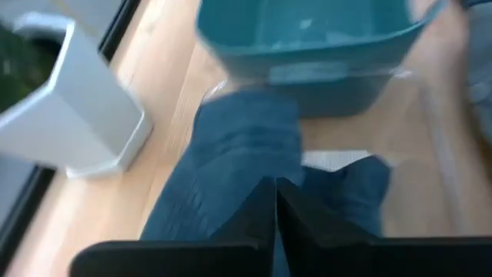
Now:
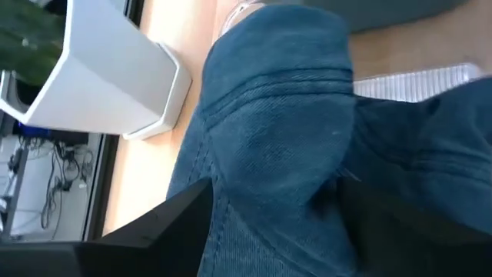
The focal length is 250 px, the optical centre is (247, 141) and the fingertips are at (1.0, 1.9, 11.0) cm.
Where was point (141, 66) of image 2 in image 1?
[111, 109]
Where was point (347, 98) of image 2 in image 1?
[297, 154]
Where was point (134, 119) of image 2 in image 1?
[87, 156]
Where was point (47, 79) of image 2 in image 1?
[15, 104]
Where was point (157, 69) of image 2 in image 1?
[123, 113]
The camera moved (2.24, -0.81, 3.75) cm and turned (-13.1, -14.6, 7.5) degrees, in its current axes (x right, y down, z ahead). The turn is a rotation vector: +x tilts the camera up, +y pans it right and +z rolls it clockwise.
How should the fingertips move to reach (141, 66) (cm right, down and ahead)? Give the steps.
Match in image 1: (111, 109)
Lens distortion: small
Without the rotation = (111, 109) rotated by (13.1, 14.6, -7.5) degrees = (174, 68)
Disparity in x = 174 - 141 = 33 px
Pixels from centre = 174 - 247 = -73 px
Depth = (focal length · move right - pixels from centre · move ahead) / disparity = (250 · 2.24 - (-73) · 3.75) / 33 = (560 - (-273.75)) / 33 = 833.75 / 33 = 25.3 cm
Right of the camera = (x - centre x) · depth / focal length = (141 - 247) · 25.3 / 250 = -10.7 cm
Down from the camera = (y - centre y) · depth / focal length = (66 - 141) · 25.3 / 250 = -7.6 cm
From the fingertips = (right, down, depth) - fingertips = (-10.7, -7.6, 25.3) - (1.0, 1.9, 11.0) = (-11.7, -9.5, 14.3) cm
Between the fingers? no
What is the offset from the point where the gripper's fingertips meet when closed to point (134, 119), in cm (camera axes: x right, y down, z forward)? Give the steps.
Match in image 1: (87, 156)
Lens distortion: small
Without the rotation = (87, 156) rotated by (13.1, 14.6, -7.5) degrees = (165, 115)
Disparity in x = 165 - 134 = 31 px
Pixels from centre = 165 - 247 = -82 px
Depth = (focal length · move right - pixels from centre · move ahead) / disparity = (250 · 2.24 - (-82) · 3.75) / 31 = (560 - (-307.5)) / 31 = 867.5 / 31 = 28.0 cm
Right of the camera ≈ -12.8 cm
Down from the camera ≈ -2.4 cm
From the fingertips = (right, down, depth) - fingertips = (-12.8, -2.4, 28.0) - (1.0, 1.9, 11.0) = (-13.8, -4.3, 17.0) cm
Between the fingers? no
